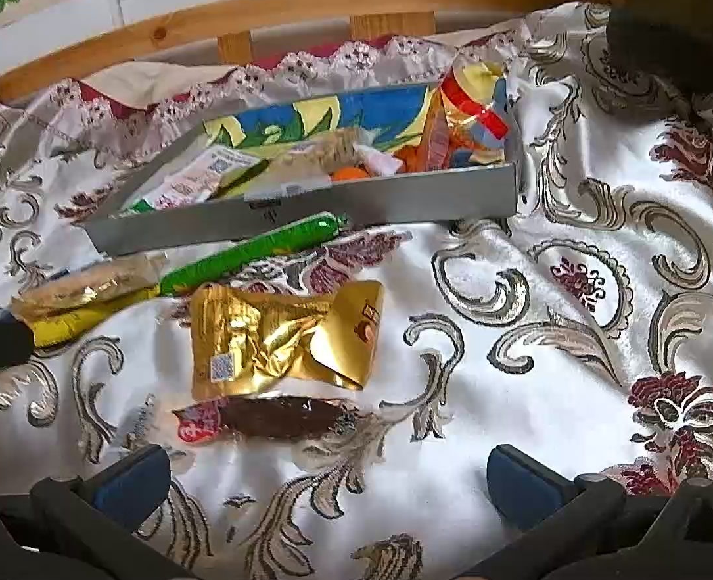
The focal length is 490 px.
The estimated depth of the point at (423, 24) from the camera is 62 centimeters.
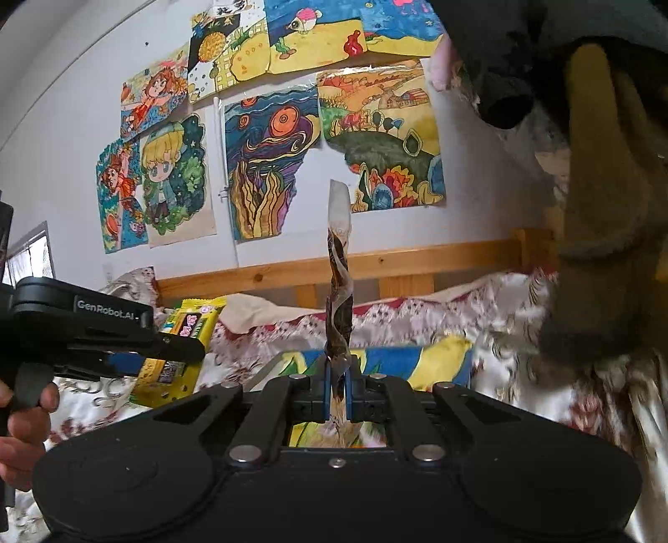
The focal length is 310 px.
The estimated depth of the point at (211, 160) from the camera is 74 centimeters.
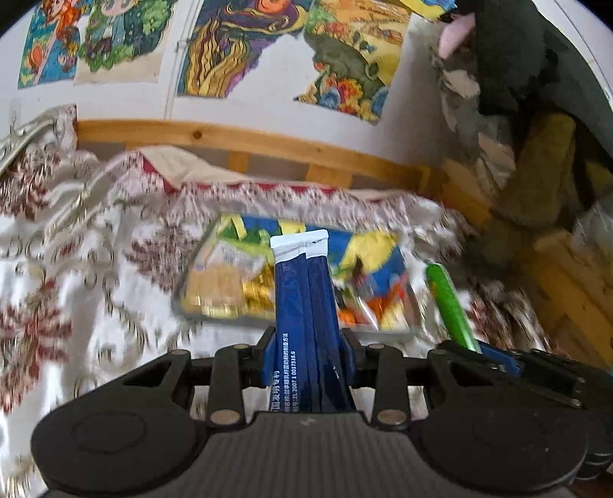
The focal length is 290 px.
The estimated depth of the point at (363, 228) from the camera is 61 centimeters.
